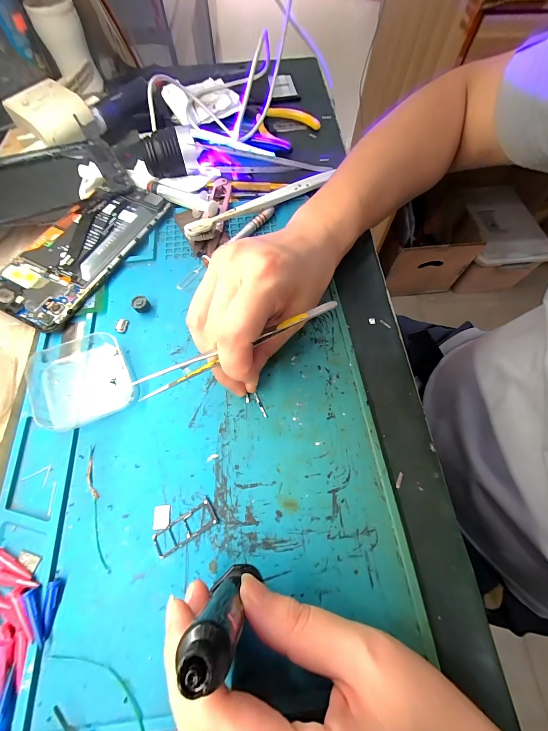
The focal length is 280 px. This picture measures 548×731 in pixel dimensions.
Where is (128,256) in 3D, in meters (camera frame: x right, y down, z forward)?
(-0.134, -0.100, 0.257)

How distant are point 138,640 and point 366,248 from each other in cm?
32.1

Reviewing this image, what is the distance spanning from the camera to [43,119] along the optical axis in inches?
11.08

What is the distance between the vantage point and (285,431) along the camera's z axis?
0.199 m

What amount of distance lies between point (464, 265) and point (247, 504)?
3.906ft

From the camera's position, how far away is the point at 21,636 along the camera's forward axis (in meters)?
0.147

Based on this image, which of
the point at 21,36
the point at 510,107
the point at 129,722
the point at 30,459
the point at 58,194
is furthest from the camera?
the point at 21,36

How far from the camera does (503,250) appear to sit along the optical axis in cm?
96.0

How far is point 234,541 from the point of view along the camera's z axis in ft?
0.562

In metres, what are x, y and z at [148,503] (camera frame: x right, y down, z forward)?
(-0.081, 0.088, 0.180)

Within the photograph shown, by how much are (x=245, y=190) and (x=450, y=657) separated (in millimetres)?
390

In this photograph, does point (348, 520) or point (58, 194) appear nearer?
point (348, 520)

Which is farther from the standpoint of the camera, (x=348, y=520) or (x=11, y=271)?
(x=11, y=271)

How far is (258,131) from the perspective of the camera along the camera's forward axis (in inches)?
12.75

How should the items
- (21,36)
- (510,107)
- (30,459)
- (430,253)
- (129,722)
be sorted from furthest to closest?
(430,253) → (21,36) → (510,107) → (30,459) → (129,722)

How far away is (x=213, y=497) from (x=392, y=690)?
0.386ft

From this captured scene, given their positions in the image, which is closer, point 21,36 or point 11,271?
point 11,271

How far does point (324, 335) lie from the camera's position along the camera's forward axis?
0.229m

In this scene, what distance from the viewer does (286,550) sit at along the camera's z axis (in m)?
0.169

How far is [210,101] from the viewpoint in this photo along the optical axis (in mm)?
352

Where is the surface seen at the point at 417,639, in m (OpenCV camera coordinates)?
(0.076, 0.145, 0.152)

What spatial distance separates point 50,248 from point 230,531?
0.283 meters

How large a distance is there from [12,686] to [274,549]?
146 mm
